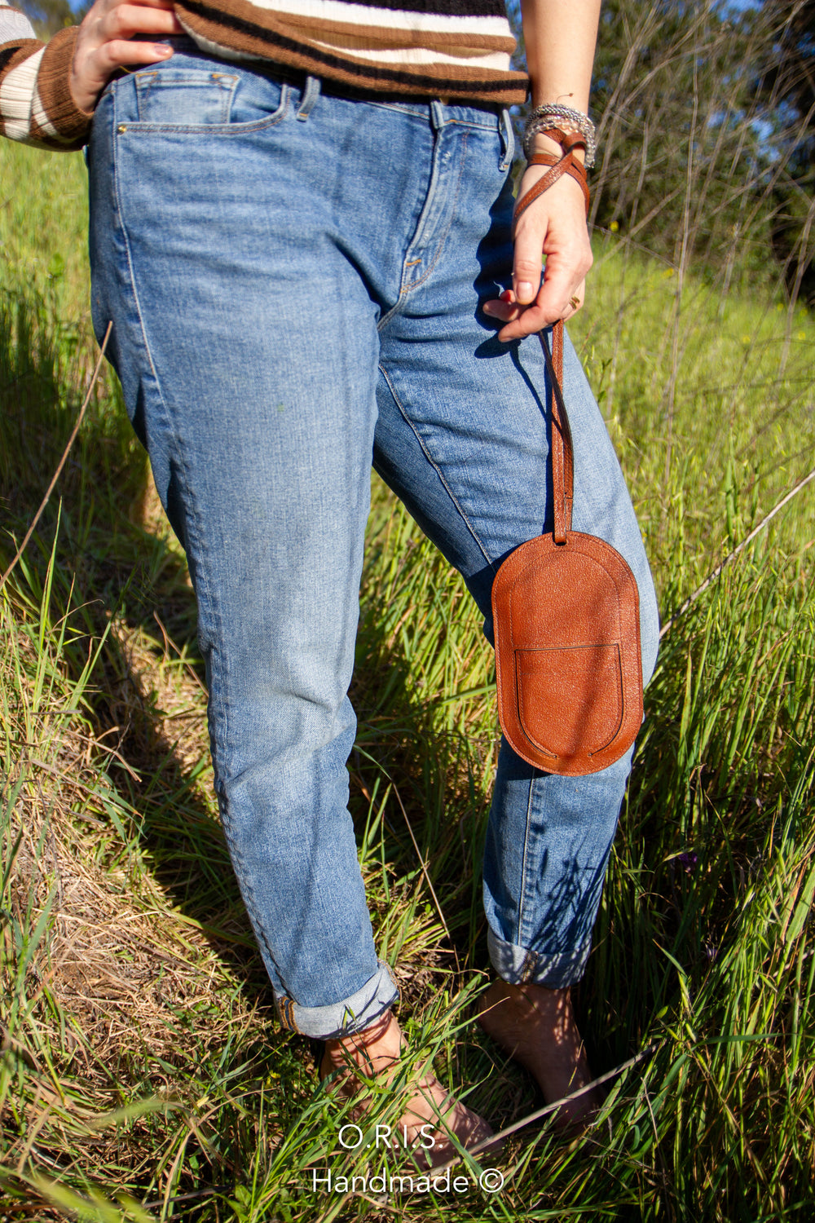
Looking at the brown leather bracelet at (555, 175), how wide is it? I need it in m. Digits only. 0.070
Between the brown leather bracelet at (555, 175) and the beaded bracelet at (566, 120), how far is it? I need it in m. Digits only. 0.065
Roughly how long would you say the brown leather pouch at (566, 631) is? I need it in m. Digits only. 0.408
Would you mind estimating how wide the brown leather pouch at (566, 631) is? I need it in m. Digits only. 0.127
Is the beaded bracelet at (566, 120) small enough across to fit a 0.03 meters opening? No.
